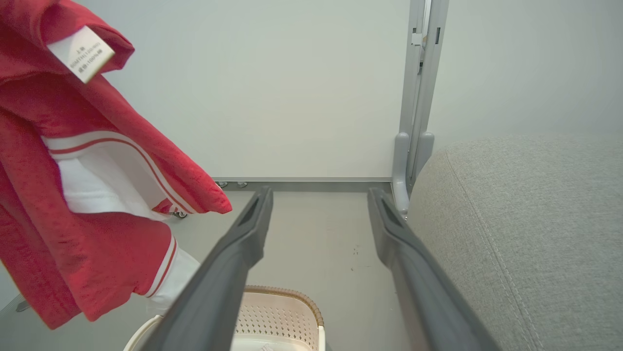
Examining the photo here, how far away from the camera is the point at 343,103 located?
699 millimetres

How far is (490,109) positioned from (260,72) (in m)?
0.656

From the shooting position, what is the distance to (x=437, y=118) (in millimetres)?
681

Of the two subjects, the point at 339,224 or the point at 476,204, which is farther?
the point at 339,224

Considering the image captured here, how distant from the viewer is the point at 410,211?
1.764ft

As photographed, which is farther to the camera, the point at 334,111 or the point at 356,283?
the point at 334,111

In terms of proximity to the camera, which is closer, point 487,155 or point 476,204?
point 476,204

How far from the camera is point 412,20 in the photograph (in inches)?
22.01

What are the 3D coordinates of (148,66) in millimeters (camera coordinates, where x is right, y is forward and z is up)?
(-517, 721, 399)

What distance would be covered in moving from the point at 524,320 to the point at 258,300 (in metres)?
0.407

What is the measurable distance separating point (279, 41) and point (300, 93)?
143 millimetres

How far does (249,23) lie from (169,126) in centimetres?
46.5

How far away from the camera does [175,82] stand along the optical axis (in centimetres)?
74.2

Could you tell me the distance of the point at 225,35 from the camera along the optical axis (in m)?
0.640

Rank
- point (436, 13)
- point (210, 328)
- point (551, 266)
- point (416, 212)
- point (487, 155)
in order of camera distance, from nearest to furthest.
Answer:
point (210, 328)
point (551, 266)
point (487, 155)
point (416, 212)
point (436, 13)

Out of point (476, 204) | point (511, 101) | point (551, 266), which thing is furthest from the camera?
point (511, 101)

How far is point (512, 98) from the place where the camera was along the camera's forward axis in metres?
0.616

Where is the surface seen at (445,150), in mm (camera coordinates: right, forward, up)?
(253, 447, 82)

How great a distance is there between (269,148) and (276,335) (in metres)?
0.571

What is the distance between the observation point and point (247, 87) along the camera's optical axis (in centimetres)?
71.4

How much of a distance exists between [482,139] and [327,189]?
0.589m

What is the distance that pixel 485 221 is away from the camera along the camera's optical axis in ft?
0.933

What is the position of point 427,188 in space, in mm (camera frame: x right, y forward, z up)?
(209, 432, 9)
